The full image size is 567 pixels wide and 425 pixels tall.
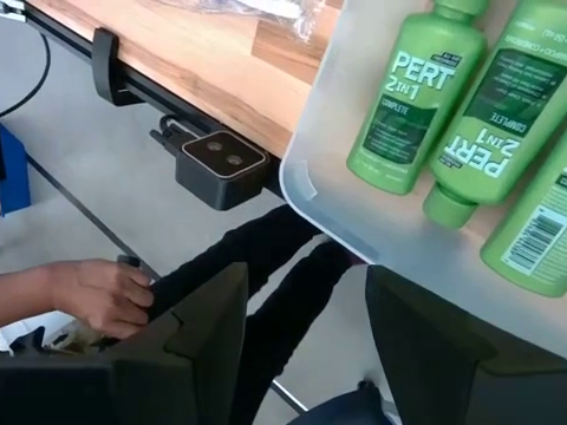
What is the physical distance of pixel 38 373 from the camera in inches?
1.38

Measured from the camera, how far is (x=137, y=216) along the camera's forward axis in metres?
1.827

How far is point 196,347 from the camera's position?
6.1 cm

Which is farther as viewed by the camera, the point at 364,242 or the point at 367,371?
the point at 367,371

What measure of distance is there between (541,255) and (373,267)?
0.350 ft

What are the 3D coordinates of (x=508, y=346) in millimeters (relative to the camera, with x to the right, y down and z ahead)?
(37, 22, 63)

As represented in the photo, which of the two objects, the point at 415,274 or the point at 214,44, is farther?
the point at 214,44

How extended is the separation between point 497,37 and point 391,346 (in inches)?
6.04

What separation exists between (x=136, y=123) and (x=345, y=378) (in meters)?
1.268

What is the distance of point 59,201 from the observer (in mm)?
2289

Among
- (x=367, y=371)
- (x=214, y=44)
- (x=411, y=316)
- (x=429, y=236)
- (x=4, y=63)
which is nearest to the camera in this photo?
(x=411, y=316)

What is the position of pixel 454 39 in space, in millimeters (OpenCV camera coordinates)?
(70, -72, 161)

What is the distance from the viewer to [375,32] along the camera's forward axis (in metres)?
0.178

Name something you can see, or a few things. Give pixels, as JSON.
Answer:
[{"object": "clear bin", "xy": [306, 195]}]

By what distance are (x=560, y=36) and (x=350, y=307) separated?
3.623 feet

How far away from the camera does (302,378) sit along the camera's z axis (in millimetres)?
1419

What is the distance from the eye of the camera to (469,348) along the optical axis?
0.204 feet

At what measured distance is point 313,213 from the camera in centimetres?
18.5
